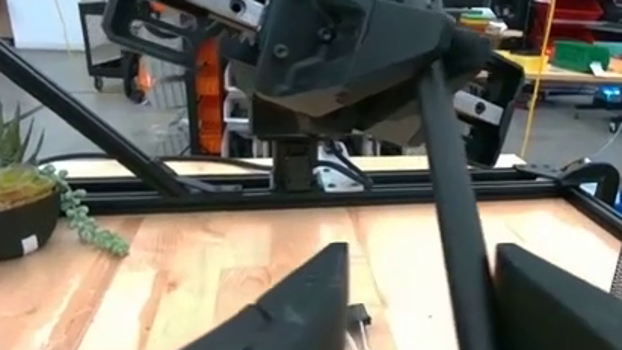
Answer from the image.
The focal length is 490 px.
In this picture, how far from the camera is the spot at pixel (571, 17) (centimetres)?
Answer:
399.2 cm
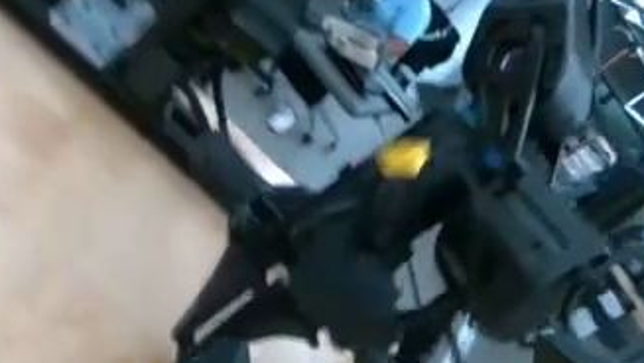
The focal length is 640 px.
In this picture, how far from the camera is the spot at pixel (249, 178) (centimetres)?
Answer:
58.6 cm
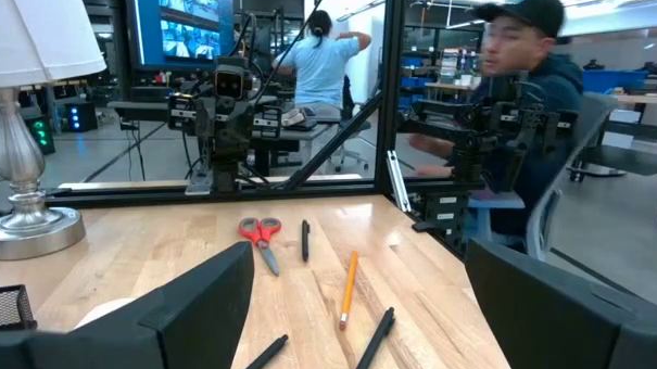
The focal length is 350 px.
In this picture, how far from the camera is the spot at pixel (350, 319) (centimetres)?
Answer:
40.2 cm
